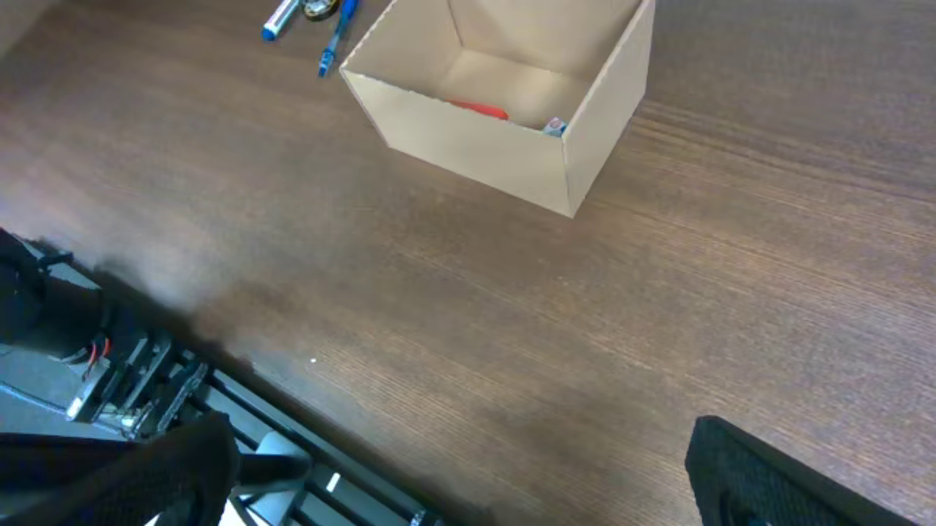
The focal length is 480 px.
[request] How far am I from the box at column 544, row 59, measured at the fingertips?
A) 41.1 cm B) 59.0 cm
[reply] A) 41.1 cm
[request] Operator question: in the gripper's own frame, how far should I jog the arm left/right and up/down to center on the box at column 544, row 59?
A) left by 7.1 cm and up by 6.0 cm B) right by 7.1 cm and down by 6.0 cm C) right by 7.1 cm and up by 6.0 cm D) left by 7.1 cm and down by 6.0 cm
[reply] C) right by 7.1 cm and up by 6.0 cm
